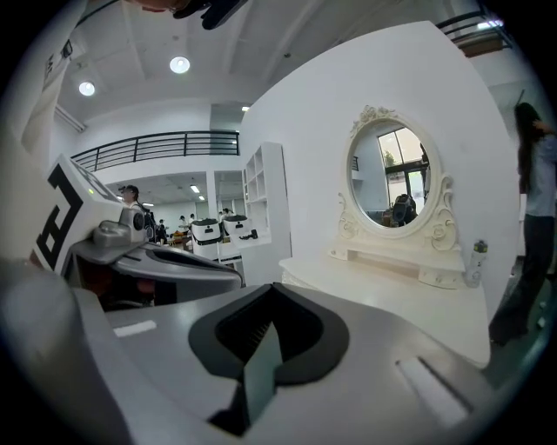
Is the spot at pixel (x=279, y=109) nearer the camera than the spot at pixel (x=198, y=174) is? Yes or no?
Yes.
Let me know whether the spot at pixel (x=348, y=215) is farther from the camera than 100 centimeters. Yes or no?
No.
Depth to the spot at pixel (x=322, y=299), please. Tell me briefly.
About 7.7 centimeters from the camera.
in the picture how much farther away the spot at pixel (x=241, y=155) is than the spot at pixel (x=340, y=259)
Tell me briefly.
By about 267.0 centimeters.
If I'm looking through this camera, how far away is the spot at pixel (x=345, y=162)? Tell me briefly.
Maybe 72.0 centimeters.
